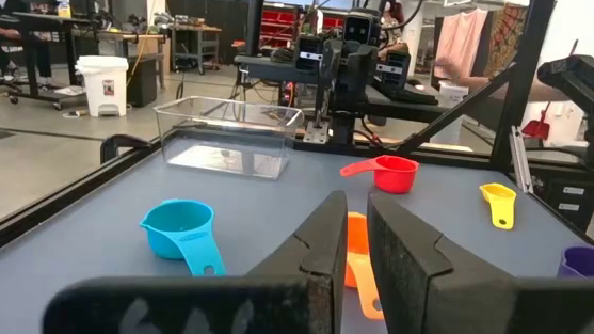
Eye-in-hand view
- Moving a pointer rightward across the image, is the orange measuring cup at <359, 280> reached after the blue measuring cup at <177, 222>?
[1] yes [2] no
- 1
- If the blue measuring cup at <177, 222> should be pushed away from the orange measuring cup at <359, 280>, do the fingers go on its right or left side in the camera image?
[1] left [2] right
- 2
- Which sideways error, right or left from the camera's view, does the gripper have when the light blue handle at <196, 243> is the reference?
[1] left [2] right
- 2
